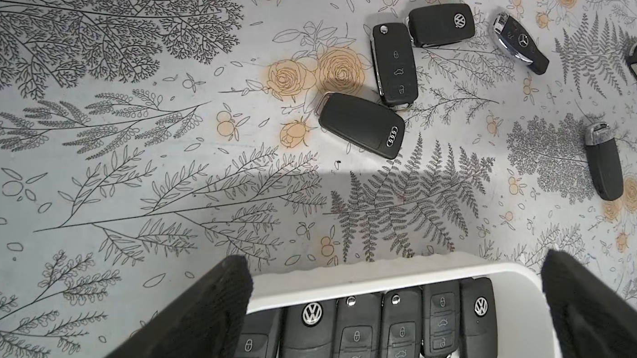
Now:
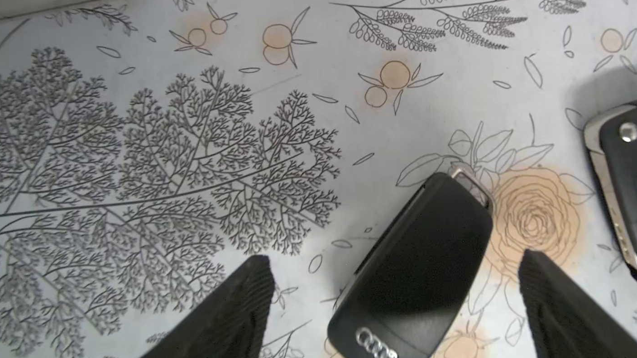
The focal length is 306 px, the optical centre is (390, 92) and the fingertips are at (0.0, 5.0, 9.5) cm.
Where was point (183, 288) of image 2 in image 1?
[129, 69]
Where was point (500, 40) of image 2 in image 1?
out of view
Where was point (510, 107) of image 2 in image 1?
[337, 17]
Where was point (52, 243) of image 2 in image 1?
[36, 25]
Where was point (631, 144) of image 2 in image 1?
[383, 34]
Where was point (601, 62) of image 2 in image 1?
[382, 8]
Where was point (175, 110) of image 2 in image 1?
out of view
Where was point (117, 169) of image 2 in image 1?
out of view
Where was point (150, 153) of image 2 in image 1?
out of view
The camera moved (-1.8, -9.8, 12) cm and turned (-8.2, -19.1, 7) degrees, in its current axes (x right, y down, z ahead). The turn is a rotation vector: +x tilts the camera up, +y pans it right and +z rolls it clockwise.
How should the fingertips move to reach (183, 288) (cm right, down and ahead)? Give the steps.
Same point in image 1: (129, 69)
Lens distortion: small
With the camera's turn undone = (129, 69) rotated by (8.2, 19.1, -7) degrees = (265, 54)
Shift in y = 54 - 288 = -234 px
Pixels from centre = 54 - 92 = -38 px
Depth = (focal length * move down - pixels from centre * move ahead) / shift = (306 * (-9.8) - (-38) * 12) / (-234) = (-2998.8 - (-456)) / (-234) = -2542.8 / (-234) = 10.9 cm
Right of the camera: about -7.4 cm
Down from the camera: about 6.6 cm
Offset = (right, down, depth) - fingertips = (-7.4, 6.6, 10.9) - (0.0, 5.0, 9.5) = (-7.4, 1.6, 1.4) cm
Would closing now pinch that exact spot? no
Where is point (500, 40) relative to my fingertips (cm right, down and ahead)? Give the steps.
Same point in image 1: out of view, so can't triangulate
Estimated depth: about 12.3 cm
Right of the camera = (x - centre x) * depth / focal length = (500 - 390) * 12.3 / 306 = 4.4 cm
Down from the camera = (y - centre y) * depth / focal length = (40 - 92) * 12.3 / 306 = -2.1 cm
Offset = (right, down, depth) - fingertips = (4.4, -2.1, 12.3) - (0.0, 5.0, 9.5) = (4.4, -7.1, 2.8) cm
Would closing now pinch that exact spot? no
